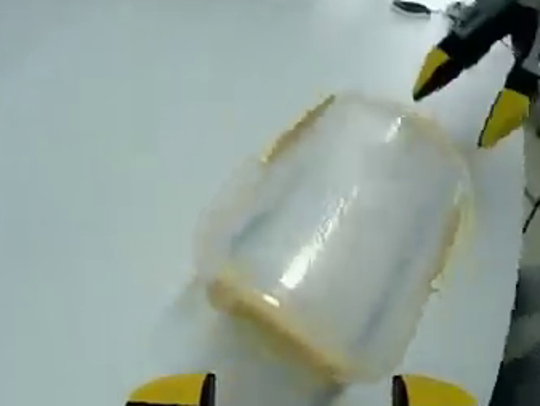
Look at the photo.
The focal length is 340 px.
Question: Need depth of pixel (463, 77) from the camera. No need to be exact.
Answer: 18 in.

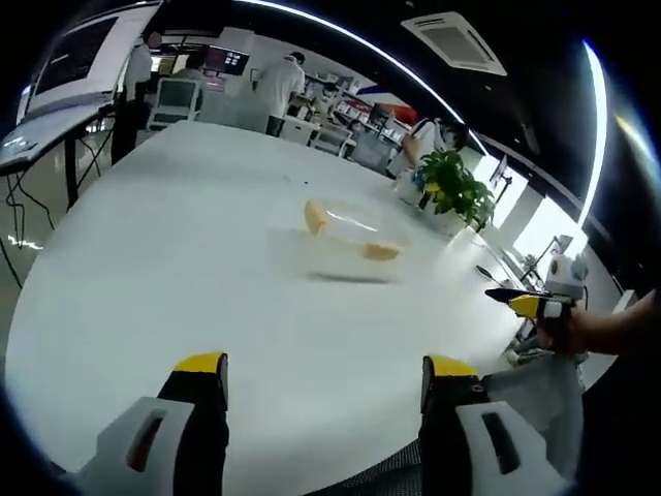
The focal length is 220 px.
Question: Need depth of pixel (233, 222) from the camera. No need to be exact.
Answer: 12 in.

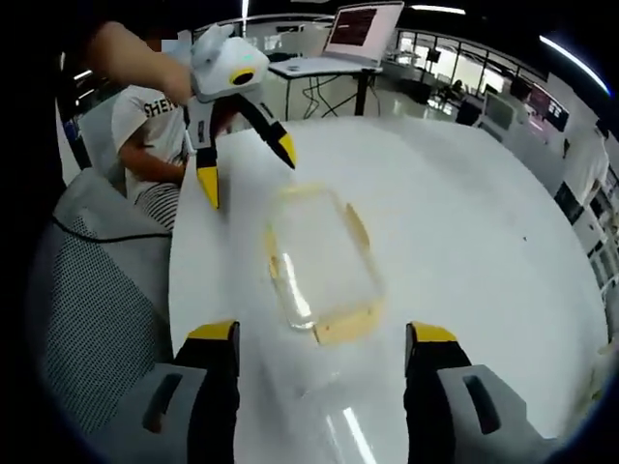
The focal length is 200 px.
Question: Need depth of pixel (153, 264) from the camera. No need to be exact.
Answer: 8 in.

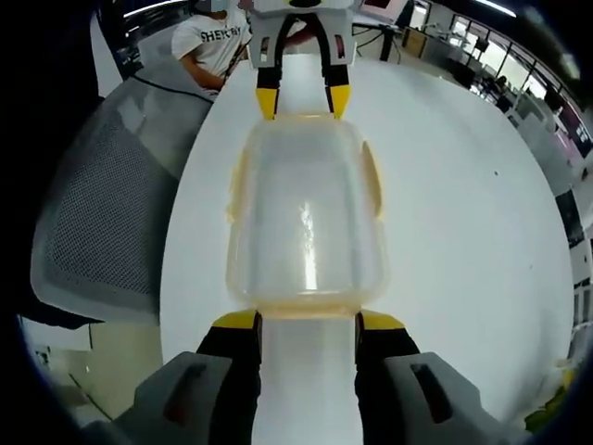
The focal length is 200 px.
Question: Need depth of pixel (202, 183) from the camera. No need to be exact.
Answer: 9 in.

